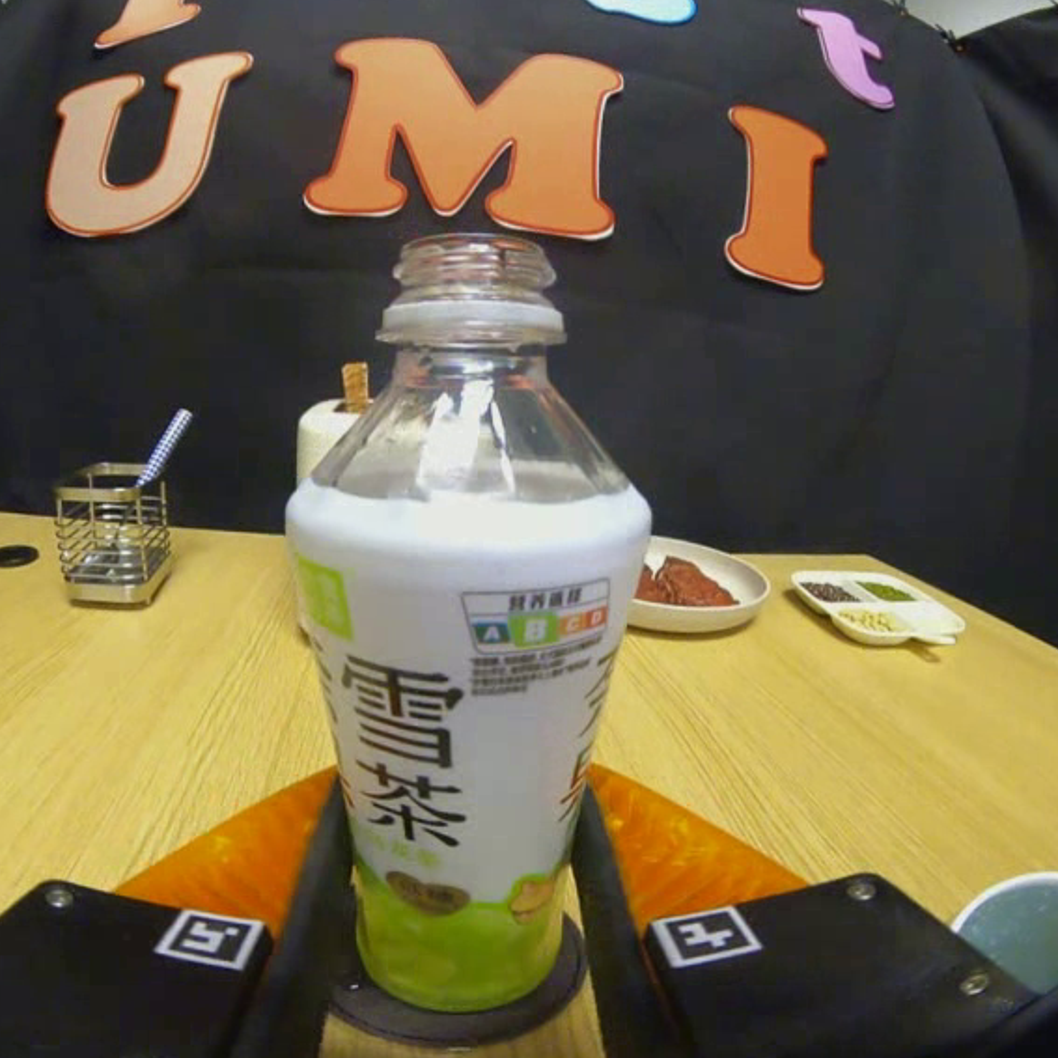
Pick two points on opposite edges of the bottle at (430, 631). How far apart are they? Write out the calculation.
Physical span ≈ 4.8 cm
Endpoints: (316, 651), (631, 596)
Span in the image = √((631 − 316)² + (651 − 596)²) = 320 px
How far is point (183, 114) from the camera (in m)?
0.534
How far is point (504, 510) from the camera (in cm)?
7.9
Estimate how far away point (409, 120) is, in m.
0.557
